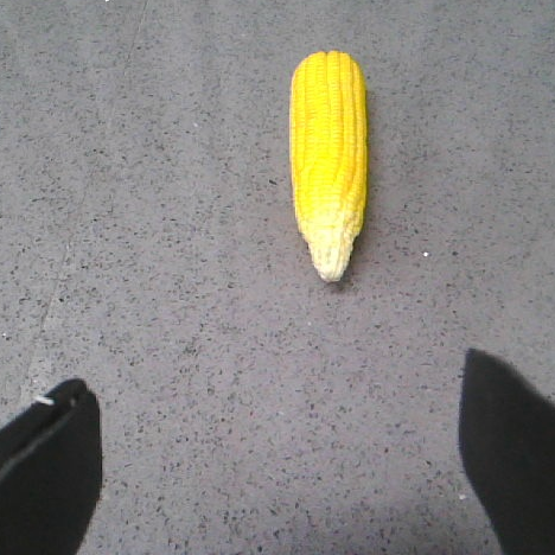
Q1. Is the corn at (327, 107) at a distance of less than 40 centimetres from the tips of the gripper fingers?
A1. Yes

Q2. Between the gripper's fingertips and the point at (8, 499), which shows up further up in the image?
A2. The gripper's fingertips

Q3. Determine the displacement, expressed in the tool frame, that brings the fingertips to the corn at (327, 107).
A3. Right: 3.0 centimetres / up: 3.0 centimetres / forward: 28.1 centimetres

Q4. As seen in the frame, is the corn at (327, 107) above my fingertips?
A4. Yes

